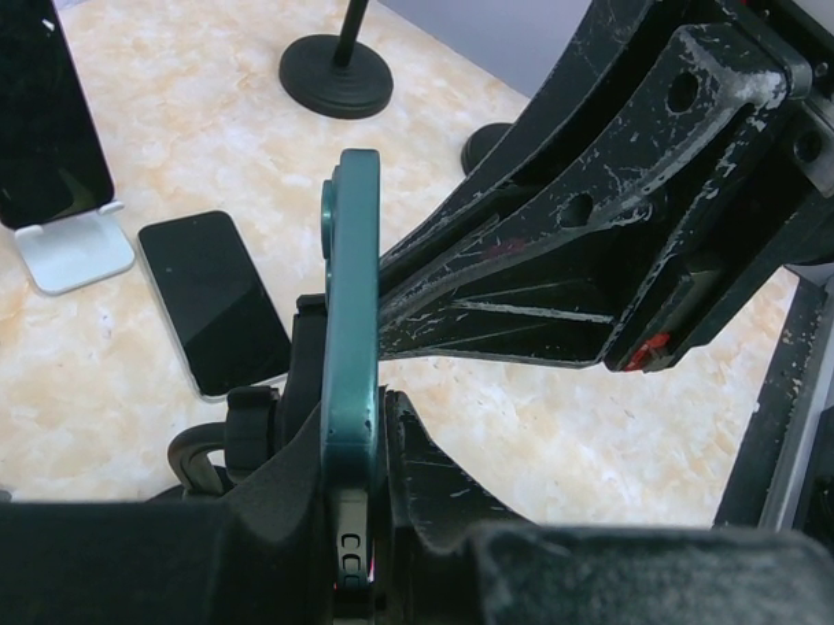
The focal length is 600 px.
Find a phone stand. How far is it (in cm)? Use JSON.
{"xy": [74, 250], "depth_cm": 40.9}
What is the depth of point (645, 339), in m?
0.17
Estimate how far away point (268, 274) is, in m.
0.45
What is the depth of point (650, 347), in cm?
17.2
